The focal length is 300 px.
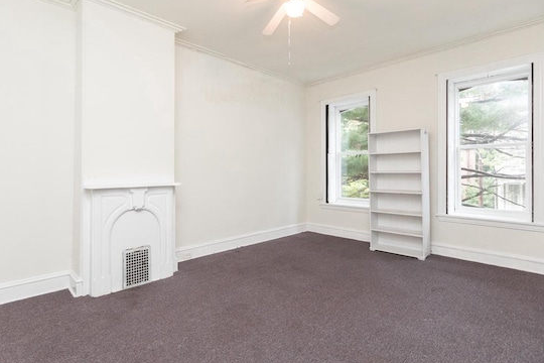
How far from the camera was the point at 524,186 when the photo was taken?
3.46 meters

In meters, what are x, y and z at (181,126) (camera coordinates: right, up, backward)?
(-1.10, 0.67, -3.50)

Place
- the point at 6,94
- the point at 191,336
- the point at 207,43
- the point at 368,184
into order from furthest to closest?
the point at 368,184, the point at 207,43, the point at 6,94, the point at 191,336

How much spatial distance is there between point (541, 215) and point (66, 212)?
4.73 metres

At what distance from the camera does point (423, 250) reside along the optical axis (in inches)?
146

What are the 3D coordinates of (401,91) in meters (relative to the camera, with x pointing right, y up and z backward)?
(1.78, 1.26, -4.17)

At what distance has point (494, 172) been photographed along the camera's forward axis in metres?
3.67

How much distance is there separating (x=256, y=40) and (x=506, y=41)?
2.78m

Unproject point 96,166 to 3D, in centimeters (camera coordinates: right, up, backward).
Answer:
(-158, 13, -256)

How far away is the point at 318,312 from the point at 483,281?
5.94ft

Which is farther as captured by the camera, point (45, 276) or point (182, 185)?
point (182, 185)

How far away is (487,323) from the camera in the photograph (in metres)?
2.22

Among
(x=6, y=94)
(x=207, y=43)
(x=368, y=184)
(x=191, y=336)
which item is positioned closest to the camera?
(x=191, y=336)

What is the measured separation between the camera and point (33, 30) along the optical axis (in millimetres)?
2412

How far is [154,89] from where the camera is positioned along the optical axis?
2.92 m

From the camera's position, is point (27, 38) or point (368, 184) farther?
point (368, 184)

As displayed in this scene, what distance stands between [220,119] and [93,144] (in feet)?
5.63

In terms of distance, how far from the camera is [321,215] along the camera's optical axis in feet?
16.8

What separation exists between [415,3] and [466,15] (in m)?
0.65

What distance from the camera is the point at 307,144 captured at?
530 centimetres

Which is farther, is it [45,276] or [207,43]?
[207,43]

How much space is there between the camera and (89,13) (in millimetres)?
2478

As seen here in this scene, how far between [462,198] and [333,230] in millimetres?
1850
